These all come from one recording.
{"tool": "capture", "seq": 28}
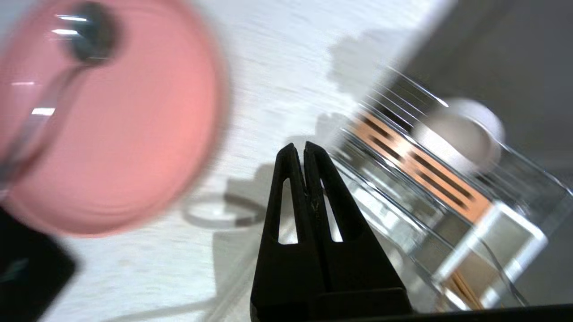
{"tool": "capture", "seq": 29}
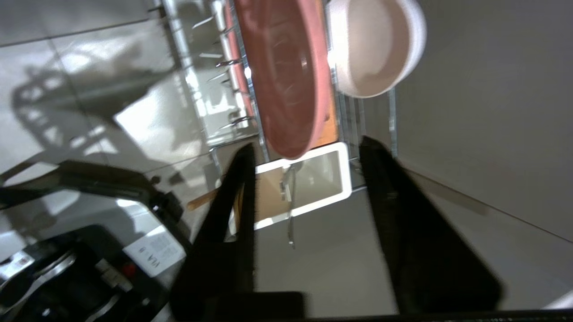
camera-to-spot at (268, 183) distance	357 mm.
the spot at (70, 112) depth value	756 mm.
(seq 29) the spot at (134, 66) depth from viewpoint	751 mm.
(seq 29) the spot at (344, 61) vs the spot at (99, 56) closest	The spot at (344, 61).
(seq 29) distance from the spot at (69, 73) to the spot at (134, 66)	155 mm.
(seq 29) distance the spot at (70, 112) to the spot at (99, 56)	166 mm.
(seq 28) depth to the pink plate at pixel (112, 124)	236 mm.
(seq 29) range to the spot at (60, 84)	731 mm.
